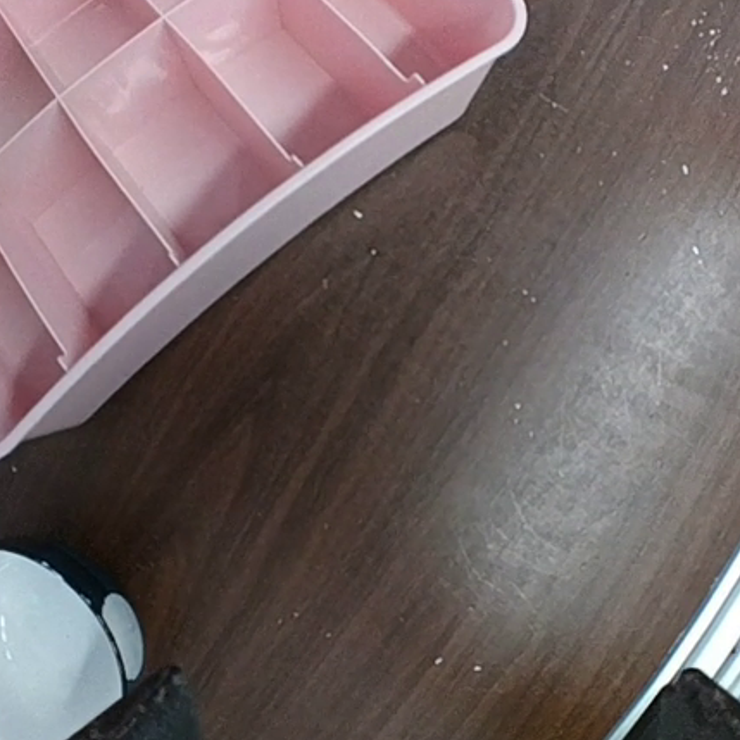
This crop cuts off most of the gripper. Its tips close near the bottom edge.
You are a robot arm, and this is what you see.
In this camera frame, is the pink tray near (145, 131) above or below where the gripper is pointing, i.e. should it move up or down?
up
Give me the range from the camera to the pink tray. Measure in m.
0.264
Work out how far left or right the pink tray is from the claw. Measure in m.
left by 0.153
